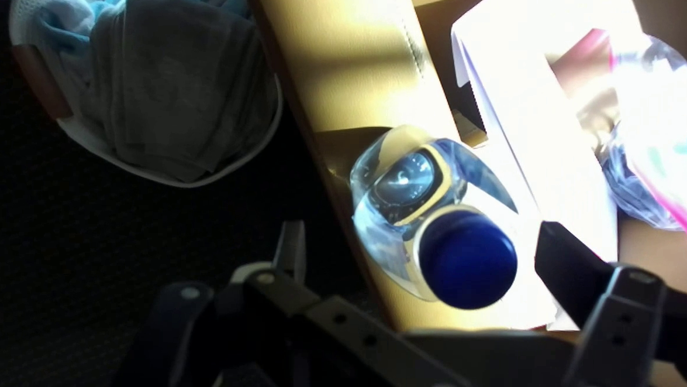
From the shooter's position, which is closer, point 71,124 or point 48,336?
point 71,124

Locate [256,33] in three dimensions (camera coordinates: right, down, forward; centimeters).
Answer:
(-12.5, -23.1, 62.1)

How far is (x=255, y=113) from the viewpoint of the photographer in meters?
0.659

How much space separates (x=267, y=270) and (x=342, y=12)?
0.726ft

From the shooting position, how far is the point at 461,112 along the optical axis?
14.04 inches

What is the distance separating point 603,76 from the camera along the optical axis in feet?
1.600

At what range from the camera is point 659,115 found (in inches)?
19.19

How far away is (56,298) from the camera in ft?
2.821

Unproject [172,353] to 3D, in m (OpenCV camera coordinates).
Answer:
(-0.035, 0.033, 0.088)

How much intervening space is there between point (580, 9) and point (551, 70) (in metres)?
0.074

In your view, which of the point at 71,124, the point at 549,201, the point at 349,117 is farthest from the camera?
the point at 71,124

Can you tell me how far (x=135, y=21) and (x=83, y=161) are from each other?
0.323 metres

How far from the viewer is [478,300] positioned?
0.131 metres

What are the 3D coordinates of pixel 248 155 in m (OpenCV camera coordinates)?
(-0.153, -0.061, 0.690)

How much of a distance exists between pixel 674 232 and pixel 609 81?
0.582 ft

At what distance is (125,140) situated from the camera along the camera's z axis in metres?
0.651

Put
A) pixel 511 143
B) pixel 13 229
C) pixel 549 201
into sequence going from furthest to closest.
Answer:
pixel 13 229 → pixel 549 201 → pixel 511 143

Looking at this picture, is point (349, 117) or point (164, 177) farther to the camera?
point (164, 177)

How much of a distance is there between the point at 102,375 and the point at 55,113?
571mm

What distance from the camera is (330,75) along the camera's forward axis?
0.295 metres

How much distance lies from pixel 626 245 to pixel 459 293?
0.423 meters

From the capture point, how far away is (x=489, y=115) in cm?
33.0

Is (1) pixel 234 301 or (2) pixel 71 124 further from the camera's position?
(2) pixel 71 124
